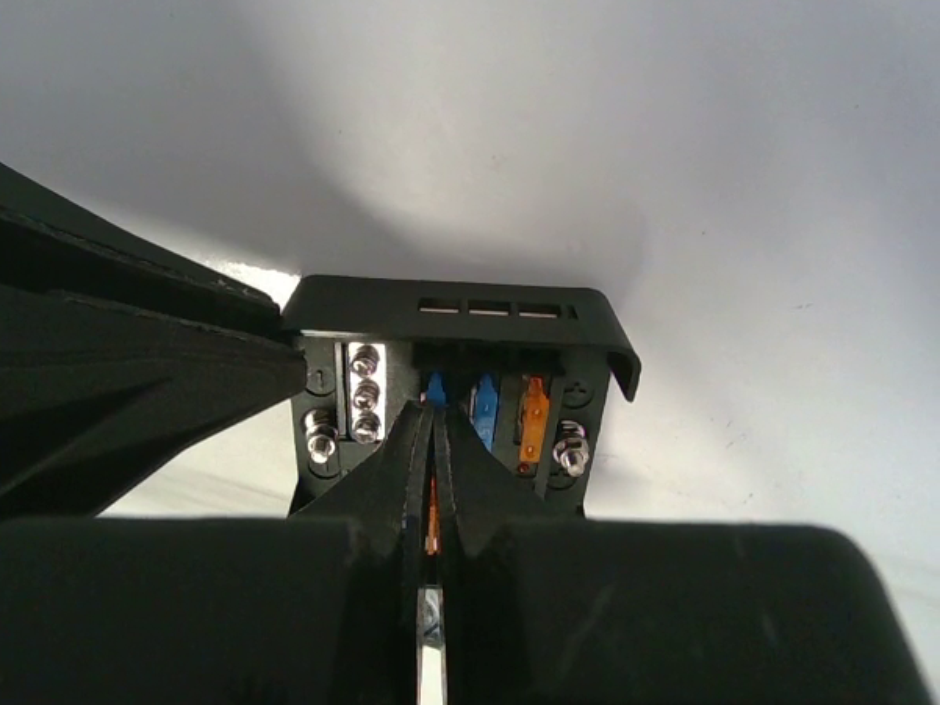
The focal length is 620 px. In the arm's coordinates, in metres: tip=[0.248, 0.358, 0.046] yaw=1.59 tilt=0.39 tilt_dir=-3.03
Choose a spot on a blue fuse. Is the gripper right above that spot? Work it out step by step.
Blue fuse: at (487, 397)
Where the gripper would land: (428, 352)
Gap right in the picture ≈ 0.016 m
Gap up in the picture ≈ 0.005 m (as if seen from straight overhead; perspective puts the point's pixel below the landing spot)
Picture right, in the arm's axes = (cos(yaw), sin(yaw)) = (cos(1.59), sin(1.59)) = (-0.019, 1.000)
Picture up, in the arm's axes = (-sin(yaw), cos(yaw)) = (-1.000, -0.019)
Move = gap right · picture right + gap up · picture up = 0.016 · (-0.019, 1.000) + 0.005 · (-1.000, -0.019) = (-0.005, 0.016) m
New position = tip + move = (0.248, 0.358) + (-0.005, 0.016) = (0.243, 0.374) m
Length of the move = √((-0.005)² + 0.016²) = 0.017 m
Lined up (within 0.02 m)? 0.017 < 0.02, so yes
